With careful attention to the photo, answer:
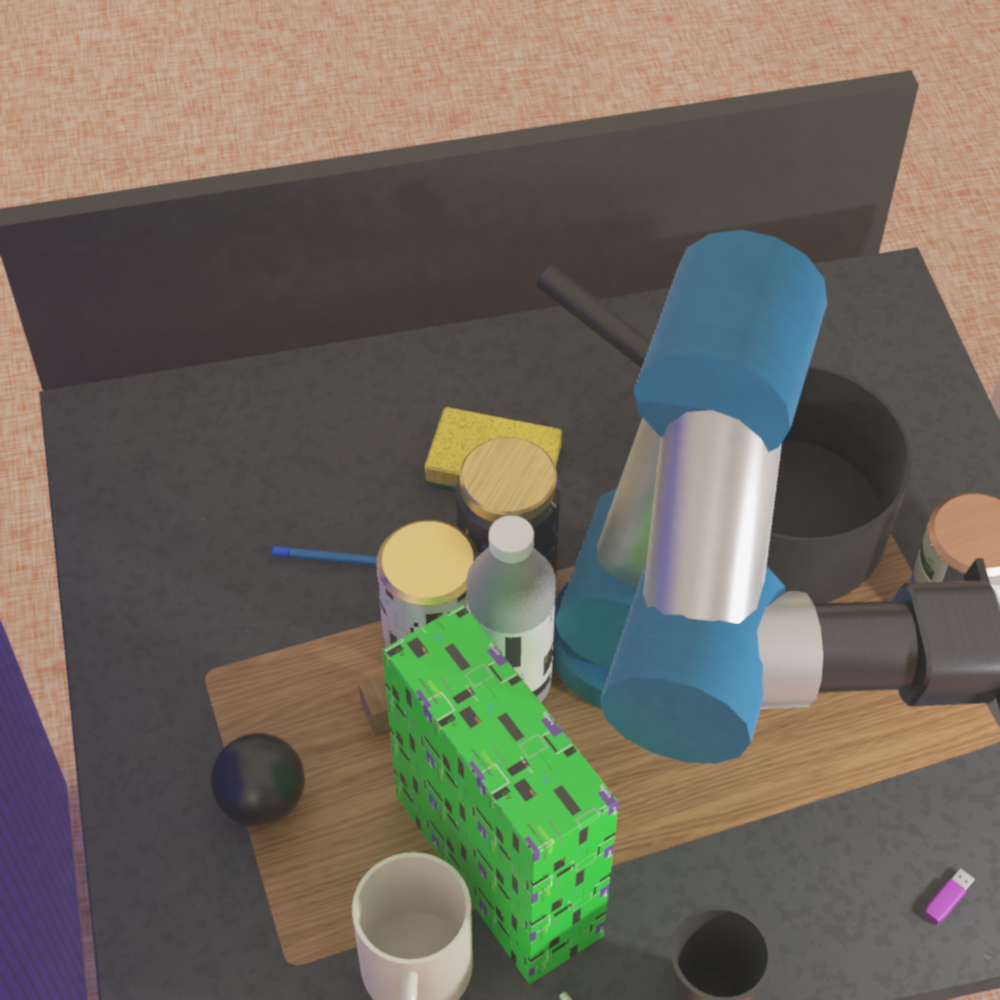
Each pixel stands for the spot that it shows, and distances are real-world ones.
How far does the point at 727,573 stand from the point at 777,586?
5.6cm

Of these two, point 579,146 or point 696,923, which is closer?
point 696,923

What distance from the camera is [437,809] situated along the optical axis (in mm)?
1287

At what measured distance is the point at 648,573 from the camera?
116.6 cm

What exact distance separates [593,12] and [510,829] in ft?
6.67

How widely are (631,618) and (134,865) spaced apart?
0.43 metres

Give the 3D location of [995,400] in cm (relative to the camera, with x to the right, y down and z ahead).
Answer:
(50.4, -10.1, 192.8)

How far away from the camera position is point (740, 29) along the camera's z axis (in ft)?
9.57

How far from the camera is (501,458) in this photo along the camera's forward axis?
1381 mm

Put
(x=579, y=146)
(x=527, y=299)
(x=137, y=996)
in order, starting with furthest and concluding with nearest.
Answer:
(x=527, y=299) > (x=579, y=146) > (x=137, y=996)

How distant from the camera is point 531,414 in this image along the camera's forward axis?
5.206ft

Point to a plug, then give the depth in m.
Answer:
(948,897), 1.325 m

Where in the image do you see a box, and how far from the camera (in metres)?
(499, 791), 1.152 metres

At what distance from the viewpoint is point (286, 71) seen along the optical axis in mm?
2860

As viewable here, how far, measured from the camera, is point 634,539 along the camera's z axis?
1.28 metres

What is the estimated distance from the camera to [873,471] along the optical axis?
5.005ft

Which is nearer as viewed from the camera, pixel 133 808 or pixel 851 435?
pixel 133 808

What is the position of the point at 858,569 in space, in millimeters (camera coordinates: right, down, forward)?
(276, 53, 1456)

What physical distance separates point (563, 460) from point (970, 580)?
0.42m
